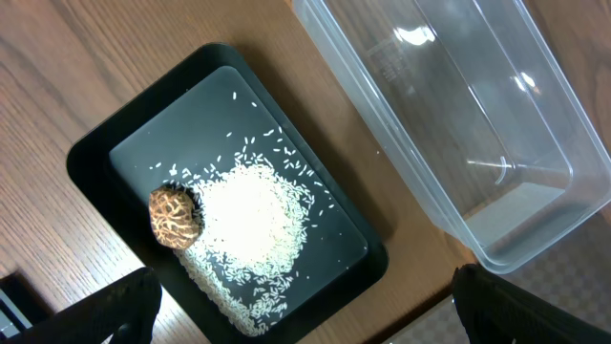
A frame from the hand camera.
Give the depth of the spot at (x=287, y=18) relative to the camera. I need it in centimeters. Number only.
31.5
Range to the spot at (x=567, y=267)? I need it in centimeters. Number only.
35.5
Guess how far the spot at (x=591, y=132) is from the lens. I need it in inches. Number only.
9.6
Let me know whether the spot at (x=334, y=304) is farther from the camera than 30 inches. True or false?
False.
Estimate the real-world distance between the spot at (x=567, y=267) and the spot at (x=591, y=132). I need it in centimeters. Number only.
19.4
